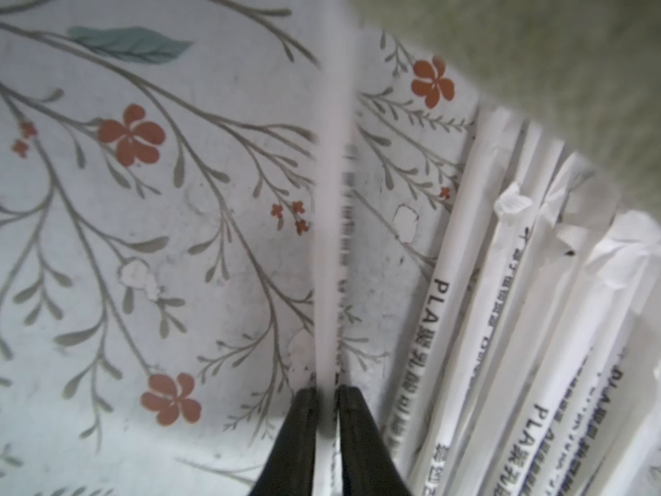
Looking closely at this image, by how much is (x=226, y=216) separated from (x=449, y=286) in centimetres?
7.3

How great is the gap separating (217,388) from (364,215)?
0.069m

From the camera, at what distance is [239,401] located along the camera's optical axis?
9.0 centimetres

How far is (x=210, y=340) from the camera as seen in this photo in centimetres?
8.6

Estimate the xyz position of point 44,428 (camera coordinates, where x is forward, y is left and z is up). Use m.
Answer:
(0.085, 0.085, -0.051)

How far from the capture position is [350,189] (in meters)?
0.083

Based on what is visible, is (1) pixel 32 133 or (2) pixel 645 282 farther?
(2) pixel 645 282

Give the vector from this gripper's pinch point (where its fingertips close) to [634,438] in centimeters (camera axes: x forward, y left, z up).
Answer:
(0.2, -10.8, -1.4)

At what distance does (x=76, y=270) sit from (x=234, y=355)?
0.049 m

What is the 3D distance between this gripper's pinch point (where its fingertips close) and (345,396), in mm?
17

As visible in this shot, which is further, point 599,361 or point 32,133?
point 599,361

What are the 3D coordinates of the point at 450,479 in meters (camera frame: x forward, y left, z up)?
(0.098, -0.043, -0.077)

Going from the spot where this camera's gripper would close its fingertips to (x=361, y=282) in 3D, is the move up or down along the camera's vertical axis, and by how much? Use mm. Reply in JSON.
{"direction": "up", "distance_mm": 39}

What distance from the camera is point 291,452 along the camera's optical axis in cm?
6.5

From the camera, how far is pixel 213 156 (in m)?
0.078

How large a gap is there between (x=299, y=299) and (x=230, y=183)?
0.038m

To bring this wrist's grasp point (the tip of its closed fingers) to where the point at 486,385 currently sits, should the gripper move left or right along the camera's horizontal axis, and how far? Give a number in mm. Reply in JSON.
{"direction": "right", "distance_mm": 53}

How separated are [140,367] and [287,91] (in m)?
0.088

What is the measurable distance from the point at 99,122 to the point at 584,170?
0.145 meters

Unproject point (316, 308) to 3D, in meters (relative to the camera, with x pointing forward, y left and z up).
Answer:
(0.087, 0.004, -0.018)

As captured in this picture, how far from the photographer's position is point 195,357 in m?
0.086

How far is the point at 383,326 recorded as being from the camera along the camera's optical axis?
0.090 meters

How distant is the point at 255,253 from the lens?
3.28 inches

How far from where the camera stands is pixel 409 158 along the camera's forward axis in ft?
0.275
